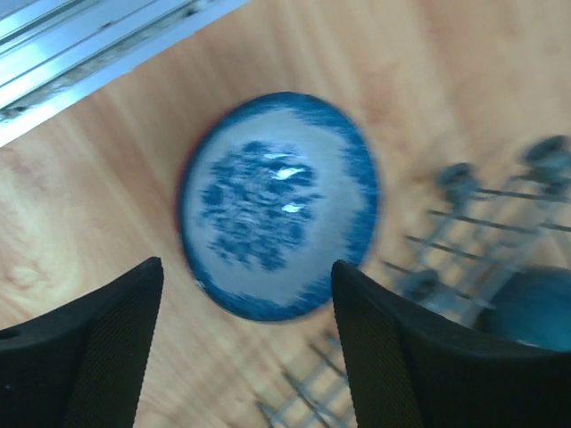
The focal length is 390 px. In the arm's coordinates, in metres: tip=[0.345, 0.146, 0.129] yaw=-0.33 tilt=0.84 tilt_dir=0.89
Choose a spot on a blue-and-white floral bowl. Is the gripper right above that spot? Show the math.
Blue-and-white floral bowl: at (277, 209)
Spot straight below the gripper: (199, 237)
Offset right in the picture ≈ 0.051 m
Offset up in the picture ≈ 0.014 m
Picture right, in the arm's axes = (cos(yaw), sin(yaw)) = (cos(-0.33), sin(-0.33)) = (0.946, -0.324)
Picture up, in the arm's axes = (-sin(yaw), cos(yaw)) = (0.324, 0.946)
Move = offset right × picture right + offset up × picture up = 0.051 × (0.946, -0.324) + 0.014 × (0.324, 0.946) = (0.053, -0.003) m
Goal = tip + move = (0.345, 0.146) + (0.053, -0.003) = (0.398, 0.143) m
Length of the move = √(0.053² + (-0.003)²) = 0.053 m
Lined up (within 0.02 m)? 0.053 ≥ 0.02, so no
